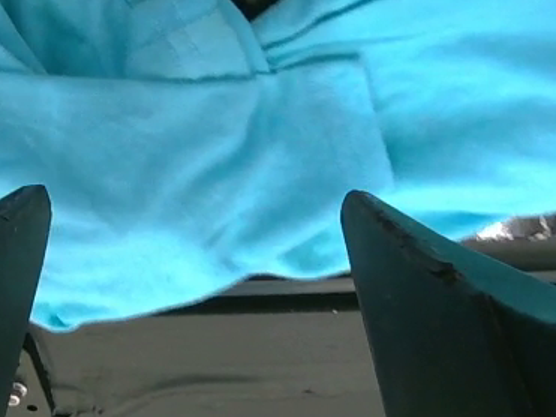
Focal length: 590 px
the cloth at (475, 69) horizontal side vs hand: right
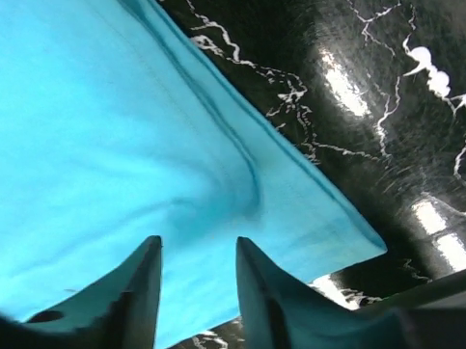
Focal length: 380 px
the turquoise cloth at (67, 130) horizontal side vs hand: left
